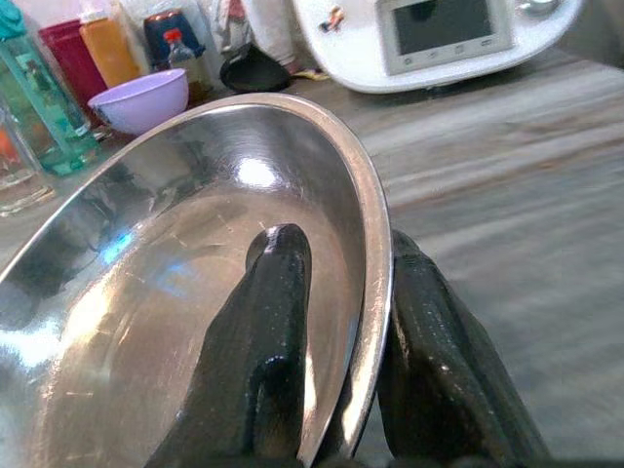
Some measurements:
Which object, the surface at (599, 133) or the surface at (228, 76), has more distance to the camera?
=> The farther one is the surface at (228, 76).
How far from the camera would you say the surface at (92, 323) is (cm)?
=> Around 16.5 cm.
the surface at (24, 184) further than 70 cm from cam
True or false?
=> False
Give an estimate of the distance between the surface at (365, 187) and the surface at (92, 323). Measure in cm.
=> Just about 13.8 cm.
